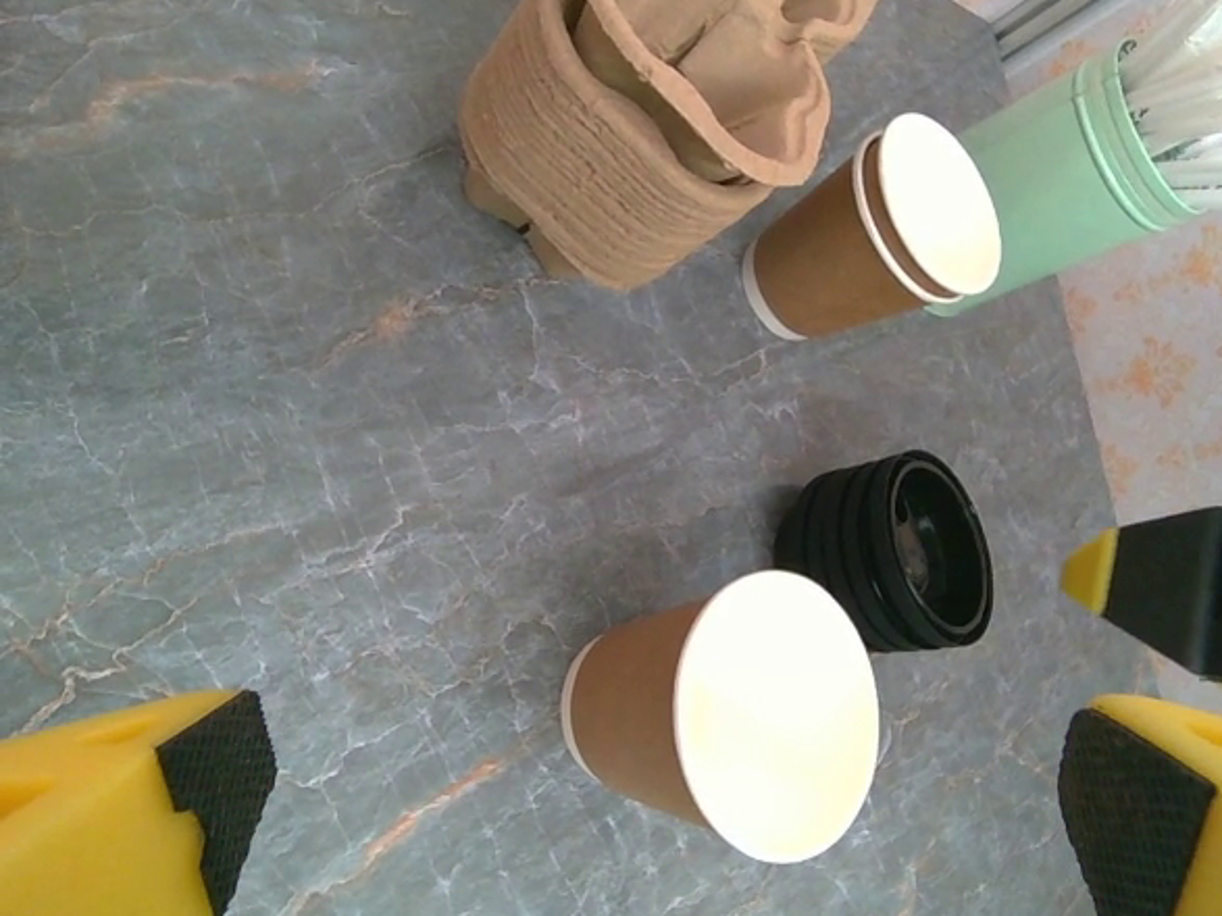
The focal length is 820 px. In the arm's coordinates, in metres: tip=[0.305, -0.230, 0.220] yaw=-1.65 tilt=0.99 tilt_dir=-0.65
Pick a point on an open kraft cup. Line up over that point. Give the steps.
Open kraft cup: at (719, 708)
Where the gripper would land: (244, 719)
Error right in the picture ≈ 0.110 m
Error up in the picture ≈ 0.003 m
Picture right, in the arm's axes = (cos(yaw), sin(yaw)) = (cos(-1.65), sin(-1.65)) = (-0.079, -0.997)
Picture up, in the arm's axes = (-sin(yaw), cos(yaw)) = (0.997, -0.079)
Move = error right × picture right + error up × picture up = 0.110 × (-0.079, -0.997) + 0.003 × (0.997, -0.079) = (-0.006, -0.110) m
Target = tip + move = (0.305, -0.230) + (-0.006, -0.110) = (0.299, -0.340) m
Length of the move = √((-0.006)² + (-0.110)²) = 0.110 m
Lined up before moving (within 0.02 m)? 0.110 ≥ 0.02, so no
